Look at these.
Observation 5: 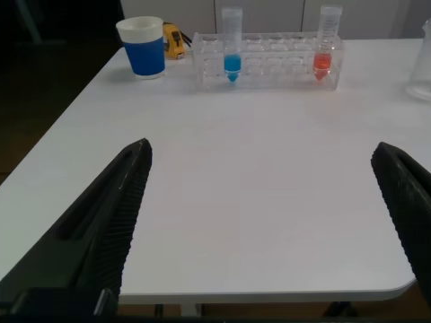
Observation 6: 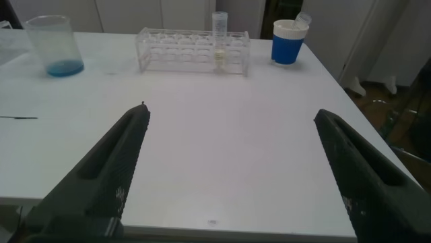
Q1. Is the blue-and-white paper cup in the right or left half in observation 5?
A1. left

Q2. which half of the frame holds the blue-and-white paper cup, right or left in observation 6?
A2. right

